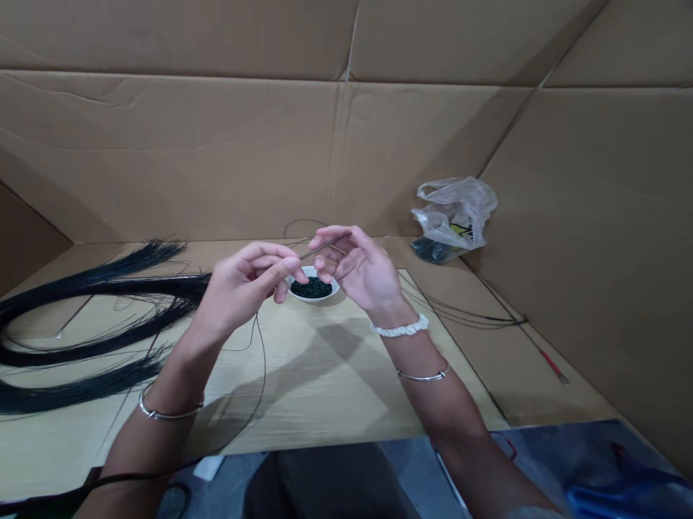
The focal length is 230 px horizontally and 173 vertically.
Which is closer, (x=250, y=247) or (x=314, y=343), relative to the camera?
(x=250, y=247)

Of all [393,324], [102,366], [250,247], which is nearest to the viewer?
[250,247]

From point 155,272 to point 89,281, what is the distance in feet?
0.465

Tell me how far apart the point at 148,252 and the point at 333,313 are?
520mm

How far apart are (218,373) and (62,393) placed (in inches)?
8.59

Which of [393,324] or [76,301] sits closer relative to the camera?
[393,324]

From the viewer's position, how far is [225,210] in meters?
0.564

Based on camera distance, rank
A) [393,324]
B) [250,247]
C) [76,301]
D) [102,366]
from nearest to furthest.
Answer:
1. [250,247]
2. [393,324]
3. [102,366]
4. [76,301]

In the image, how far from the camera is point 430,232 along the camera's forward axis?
51.5 cm

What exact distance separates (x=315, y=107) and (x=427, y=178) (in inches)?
12.52

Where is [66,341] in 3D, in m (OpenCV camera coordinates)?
(-0.494, 0.194, 0.322)

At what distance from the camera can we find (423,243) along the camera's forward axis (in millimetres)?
647

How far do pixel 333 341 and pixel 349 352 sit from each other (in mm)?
35

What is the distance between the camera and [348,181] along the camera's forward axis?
1.828 ft

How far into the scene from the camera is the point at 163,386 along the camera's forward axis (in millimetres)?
173

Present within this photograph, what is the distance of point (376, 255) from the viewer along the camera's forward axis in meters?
0.224

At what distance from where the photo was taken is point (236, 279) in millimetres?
182

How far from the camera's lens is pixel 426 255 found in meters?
0.645

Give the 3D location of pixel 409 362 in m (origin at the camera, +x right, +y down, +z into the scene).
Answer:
(0.069, 0.158, 0.274)

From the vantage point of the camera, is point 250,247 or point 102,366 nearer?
point 250,247

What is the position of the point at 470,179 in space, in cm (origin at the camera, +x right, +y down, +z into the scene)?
(25.8, -22.6, 53.8)

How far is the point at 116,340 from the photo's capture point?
33.3 centimetres

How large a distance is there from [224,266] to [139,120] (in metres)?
0.498
